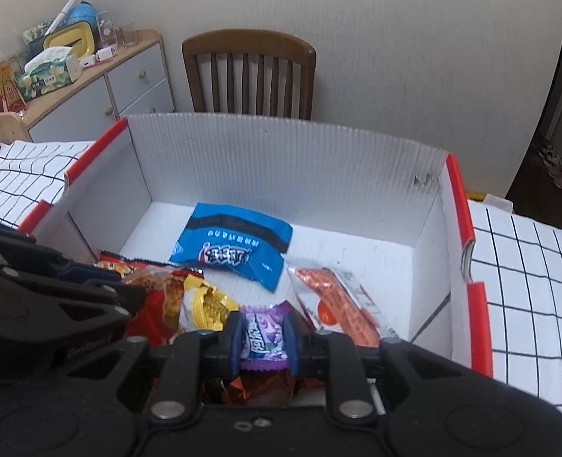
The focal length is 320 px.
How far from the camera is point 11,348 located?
0.056m

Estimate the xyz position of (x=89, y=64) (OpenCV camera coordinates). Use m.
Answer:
(-0.533, -0.475, 0.696)

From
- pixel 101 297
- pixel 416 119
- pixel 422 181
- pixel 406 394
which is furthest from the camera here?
pixel 416 119

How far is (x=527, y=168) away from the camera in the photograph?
172.2cm

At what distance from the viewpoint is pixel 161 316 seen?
0.198 meters

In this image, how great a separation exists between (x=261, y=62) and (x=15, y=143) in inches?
27.68

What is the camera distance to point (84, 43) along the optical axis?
2.273 feet

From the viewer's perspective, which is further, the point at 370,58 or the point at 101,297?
the point at 370,58

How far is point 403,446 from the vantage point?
0.043m

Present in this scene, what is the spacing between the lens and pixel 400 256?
0.273 m

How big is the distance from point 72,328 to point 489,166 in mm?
1212

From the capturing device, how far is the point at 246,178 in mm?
273

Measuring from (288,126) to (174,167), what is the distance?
4.68 inches

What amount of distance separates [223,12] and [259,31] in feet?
0.484

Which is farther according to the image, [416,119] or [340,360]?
[416,119]

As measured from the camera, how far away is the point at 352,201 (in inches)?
10.34

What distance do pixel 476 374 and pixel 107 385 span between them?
0.287 feet

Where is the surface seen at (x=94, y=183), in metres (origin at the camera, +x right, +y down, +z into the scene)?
(-0.152, -0.039, 0.227)

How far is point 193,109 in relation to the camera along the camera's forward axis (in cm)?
106.0

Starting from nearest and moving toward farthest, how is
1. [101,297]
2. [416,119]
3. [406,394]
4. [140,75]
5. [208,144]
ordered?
[406,394] → [101,297] → [208,144] → [140,75] → [416,119]

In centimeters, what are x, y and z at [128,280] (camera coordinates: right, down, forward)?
(-10.4, 3.5, 19.8)

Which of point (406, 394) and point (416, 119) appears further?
point (416, 119)

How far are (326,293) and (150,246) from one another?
0.179 meters
